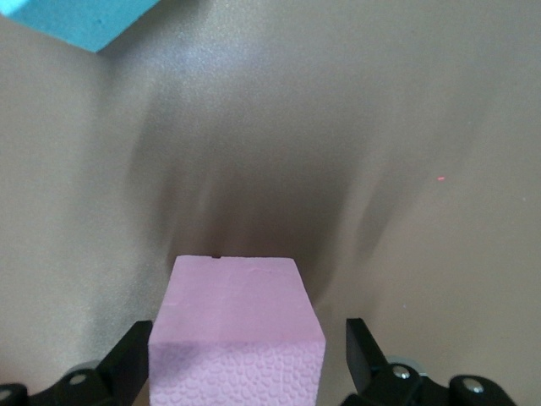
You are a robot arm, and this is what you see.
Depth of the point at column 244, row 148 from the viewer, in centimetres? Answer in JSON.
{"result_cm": 15.2}
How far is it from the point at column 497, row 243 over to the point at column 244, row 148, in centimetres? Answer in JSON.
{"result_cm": 15.5}
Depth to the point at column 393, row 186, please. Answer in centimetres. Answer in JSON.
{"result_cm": 16.8}
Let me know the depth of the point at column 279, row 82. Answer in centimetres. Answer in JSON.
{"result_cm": 14.6}
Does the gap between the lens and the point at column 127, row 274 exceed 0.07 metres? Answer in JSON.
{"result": true}
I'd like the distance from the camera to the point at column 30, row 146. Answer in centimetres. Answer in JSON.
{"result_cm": 13.9}
